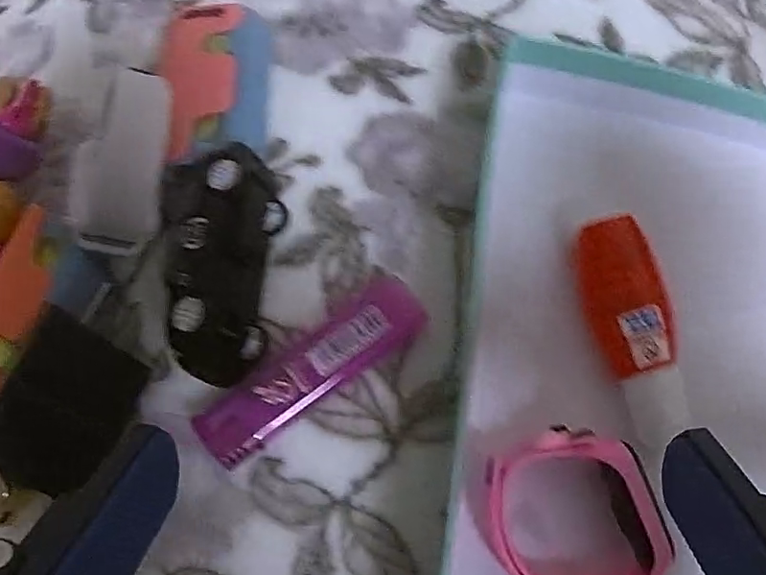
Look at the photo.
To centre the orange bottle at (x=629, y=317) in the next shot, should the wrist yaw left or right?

Right.

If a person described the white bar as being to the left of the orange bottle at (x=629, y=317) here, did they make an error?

No.

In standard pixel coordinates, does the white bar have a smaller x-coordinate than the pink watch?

Yes.

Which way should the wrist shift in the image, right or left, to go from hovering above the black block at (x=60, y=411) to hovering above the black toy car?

Right.

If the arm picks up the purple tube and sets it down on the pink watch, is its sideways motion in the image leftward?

No.

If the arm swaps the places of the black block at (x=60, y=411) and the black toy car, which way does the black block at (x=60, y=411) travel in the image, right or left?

Right.

